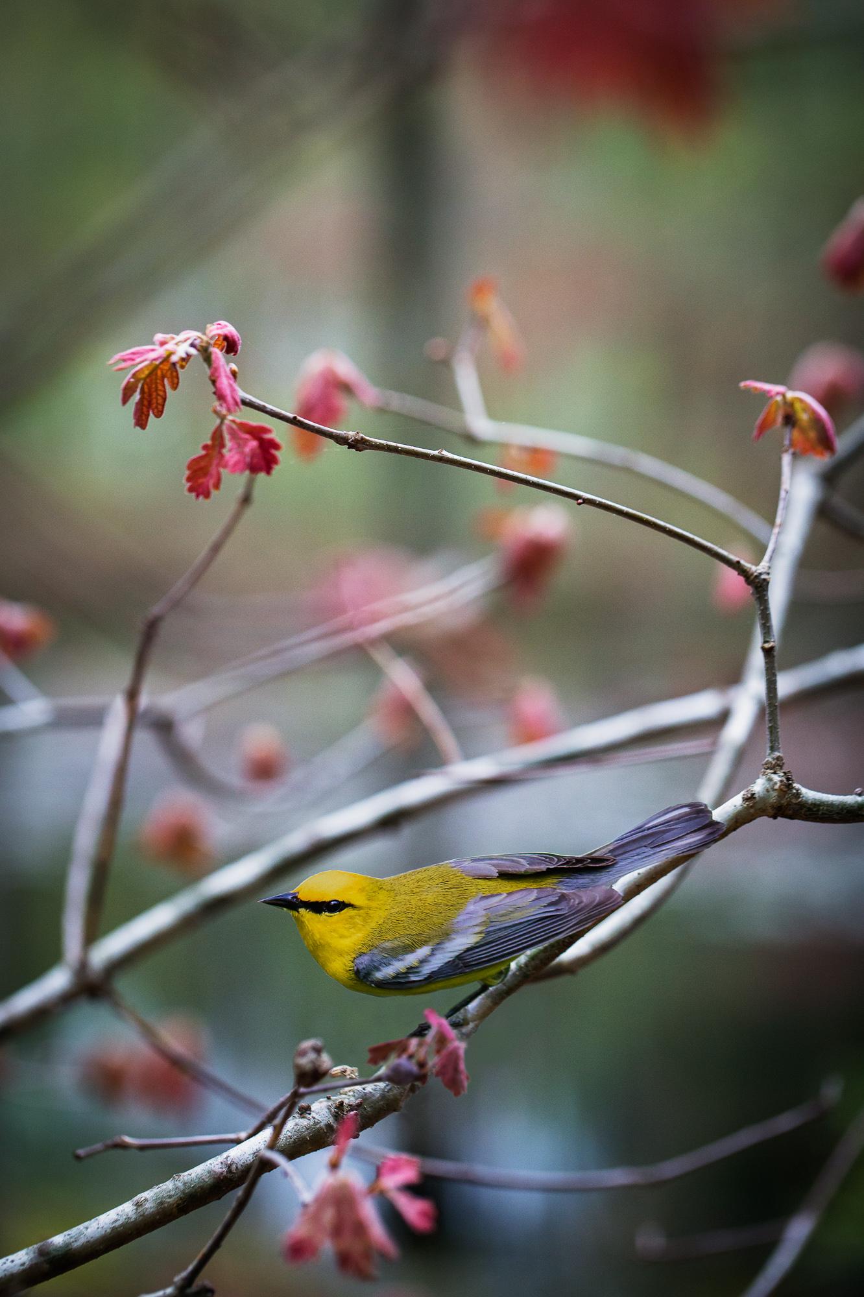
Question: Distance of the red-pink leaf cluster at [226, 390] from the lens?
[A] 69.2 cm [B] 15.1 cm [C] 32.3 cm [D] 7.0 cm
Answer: [C] 32.3 cm

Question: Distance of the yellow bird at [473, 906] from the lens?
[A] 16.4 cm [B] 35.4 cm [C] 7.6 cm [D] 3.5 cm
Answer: [B] 35.4 cm

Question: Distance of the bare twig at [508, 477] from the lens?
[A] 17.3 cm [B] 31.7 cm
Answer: [B] 31.7 cm

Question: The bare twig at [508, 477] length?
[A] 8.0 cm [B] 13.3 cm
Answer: [B] 13.3 cm

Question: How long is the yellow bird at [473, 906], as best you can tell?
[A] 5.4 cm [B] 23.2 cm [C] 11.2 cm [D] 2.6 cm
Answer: [C] 11.2 cm

